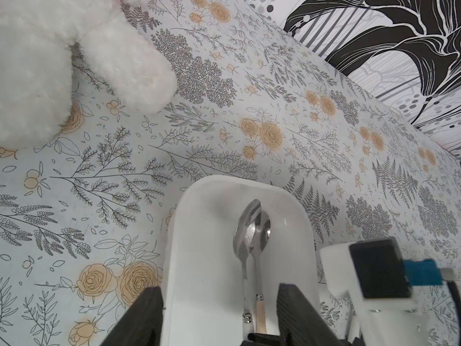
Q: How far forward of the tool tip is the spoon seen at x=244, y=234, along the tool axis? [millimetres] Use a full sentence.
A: Counting only the direction the gripper points, the spoon seen at x=244, y=234 is ahead of the jaw tips by 149mm.
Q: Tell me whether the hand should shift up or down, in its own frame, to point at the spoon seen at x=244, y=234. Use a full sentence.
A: To aim directly at the spoon seen at x=244, y=234, the end effector must shift, in its own frame, down.
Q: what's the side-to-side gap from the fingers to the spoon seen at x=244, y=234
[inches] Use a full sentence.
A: In the left-right direction, the spoon seen at x=244, y=234 is displaced from the claw by 1.3in right.
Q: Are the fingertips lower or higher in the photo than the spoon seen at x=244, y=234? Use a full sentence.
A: In the photo, the fingertips appear lower than the spoon seen at x=244, y=234.
